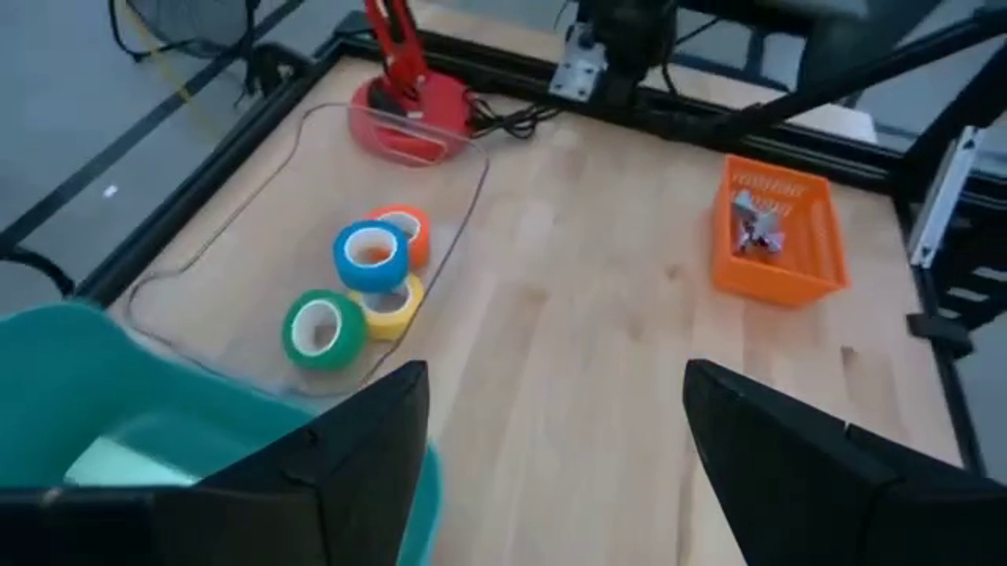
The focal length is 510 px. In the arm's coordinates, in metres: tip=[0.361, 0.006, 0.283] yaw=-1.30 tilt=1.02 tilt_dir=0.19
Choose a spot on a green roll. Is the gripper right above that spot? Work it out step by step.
Green roll: at (323, 327)
Where the gripper would land: below the image
Gap right in the image ≈ -0.126 m
Gap up in the image ≈ 0.174 m
Image right, in the arm's axes = (cos(yaw), sin(yaw)) = (cos(-1.30), sin(-1.30)) = (0.267, -0.964)
Image up, in the arm's axes = (-sin(yaw), cos(yaw)) = (0.964, 0.267)
Move = gap right × image right + gap up × image up = -0.126 × (0.267, -0.964) + 0.174 × (0.964, 0.267) = (0.134, 0.168) m
Goal = tip + move = (0.361, 0.006) + (0.134, 0.168) = (0.495, 0.174) m
Distance to move = √(0.134² + 0.168²) = 0.215 m
Lined up (within 0.02 m)? 0.215 ≥ 0.02, so no
